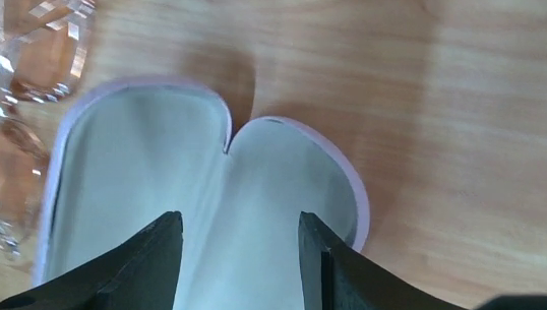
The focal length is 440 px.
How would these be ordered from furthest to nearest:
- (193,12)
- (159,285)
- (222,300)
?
(222,300), (193,12), (159,285)

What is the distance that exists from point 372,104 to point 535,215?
0.070 m

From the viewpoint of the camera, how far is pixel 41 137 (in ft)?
0.642

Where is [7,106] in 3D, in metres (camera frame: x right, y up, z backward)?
(-0.121, 0.022, -0.194)

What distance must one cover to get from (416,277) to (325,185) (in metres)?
0.059

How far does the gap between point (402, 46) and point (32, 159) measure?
6.72 inches

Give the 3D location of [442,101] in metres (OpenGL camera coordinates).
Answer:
(0.057, 0.018, -0.149)

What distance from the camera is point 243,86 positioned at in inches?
6.45

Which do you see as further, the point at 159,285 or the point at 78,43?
the point at 78,43

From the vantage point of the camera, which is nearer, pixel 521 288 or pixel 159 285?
pixel 159 285

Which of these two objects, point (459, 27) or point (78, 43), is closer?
point (459, 27)

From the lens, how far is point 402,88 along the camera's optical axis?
151 millimetres

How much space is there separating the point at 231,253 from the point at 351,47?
95 millimetres

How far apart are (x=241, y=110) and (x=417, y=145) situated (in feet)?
0.215

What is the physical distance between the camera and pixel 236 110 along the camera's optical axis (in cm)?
16.8

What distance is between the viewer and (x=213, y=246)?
0.602ft

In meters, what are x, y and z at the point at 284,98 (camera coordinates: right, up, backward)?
(0.004, 0.021, -0.162)

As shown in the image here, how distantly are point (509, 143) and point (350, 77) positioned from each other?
0.058 meters

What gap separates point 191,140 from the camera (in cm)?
16.6

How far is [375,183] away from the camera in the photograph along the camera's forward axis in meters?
0.166

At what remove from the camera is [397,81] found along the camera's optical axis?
0.150 meters

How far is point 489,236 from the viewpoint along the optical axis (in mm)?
164

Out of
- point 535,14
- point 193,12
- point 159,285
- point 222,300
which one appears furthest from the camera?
point 222,300
